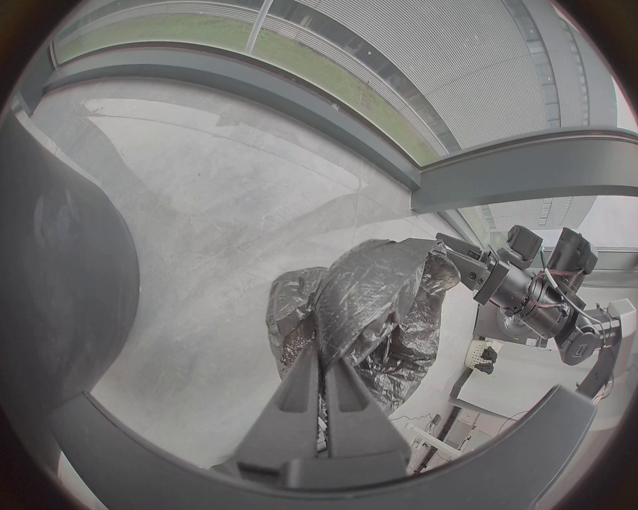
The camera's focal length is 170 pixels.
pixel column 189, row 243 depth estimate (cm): 26.0
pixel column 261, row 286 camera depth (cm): 33.0
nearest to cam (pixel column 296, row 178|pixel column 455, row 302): pixel column 296, row 178
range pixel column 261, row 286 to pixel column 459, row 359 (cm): 193.1
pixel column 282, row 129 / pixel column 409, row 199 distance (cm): 50.2
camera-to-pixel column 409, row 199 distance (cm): 59.4
